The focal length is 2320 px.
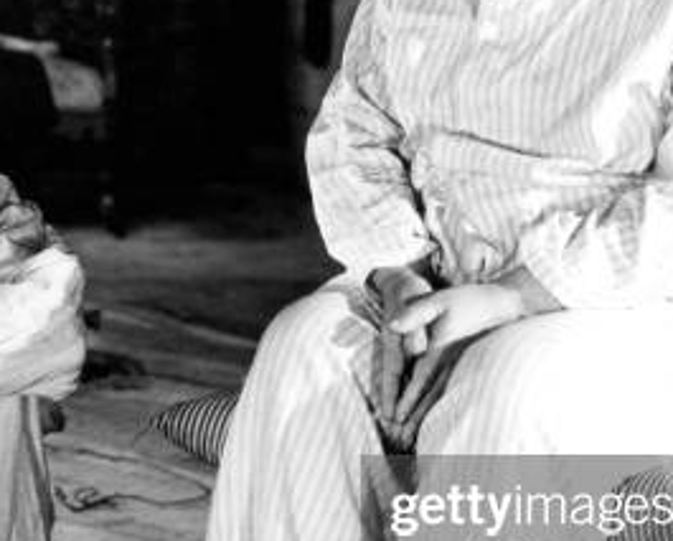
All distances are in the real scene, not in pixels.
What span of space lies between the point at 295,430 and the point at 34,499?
0.65m

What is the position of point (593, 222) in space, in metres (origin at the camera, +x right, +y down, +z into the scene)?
(0.36, -0.07, 3.25)

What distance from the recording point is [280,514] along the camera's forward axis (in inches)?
126

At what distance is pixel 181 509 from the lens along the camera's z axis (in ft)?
16.3

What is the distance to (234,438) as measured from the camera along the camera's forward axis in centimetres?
324

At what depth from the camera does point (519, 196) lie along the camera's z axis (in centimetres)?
337

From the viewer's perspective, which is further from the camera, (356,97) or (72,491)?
(72,491)

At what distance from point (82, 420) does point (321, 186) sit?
2273mm

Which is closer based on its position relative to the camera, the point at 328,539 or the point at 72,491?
the point at 328,539

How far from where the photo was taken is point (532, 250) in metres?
3.26

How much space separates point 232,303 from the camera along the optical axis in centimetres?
735

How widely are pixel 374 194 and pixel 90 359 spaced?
2.79m

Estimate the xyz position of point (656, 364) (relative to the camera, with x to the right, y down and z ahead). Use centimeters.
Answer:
(44, 13, 320)

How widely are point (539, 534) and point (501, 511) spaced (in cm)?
6

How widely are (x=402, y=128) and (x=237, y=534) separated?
72cm

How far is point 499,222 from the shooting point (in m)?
3.40

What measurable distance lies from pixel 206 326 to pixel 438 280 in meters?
3.50

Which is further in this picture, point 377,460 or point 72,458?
point 72,458

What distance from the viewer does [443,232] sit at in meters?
3.48

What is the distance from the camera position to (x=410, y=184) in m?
3.55

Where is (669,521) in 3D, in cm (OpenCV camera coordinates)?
(44, 34, 313)
